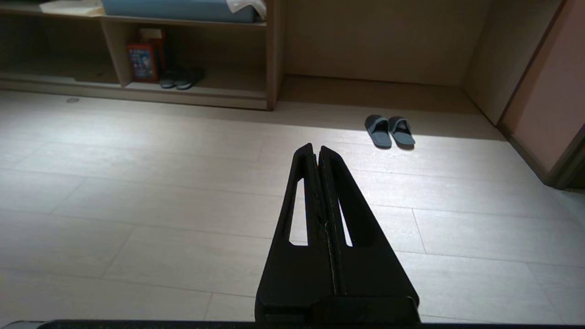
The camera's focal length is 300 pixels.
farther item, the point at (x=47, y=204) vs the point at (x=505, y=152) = the point at (x=505, y=152)
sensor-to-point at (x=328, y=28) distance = 1.82 metres
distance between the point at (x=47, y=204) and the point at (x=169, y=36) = 1.28 metres
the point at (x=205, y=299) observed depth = 0.76 metres
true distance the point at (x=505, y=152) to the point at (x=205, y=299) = 1.42 metres
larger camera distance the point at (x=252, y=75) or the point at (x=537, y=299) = the point at (x=252, y=75)
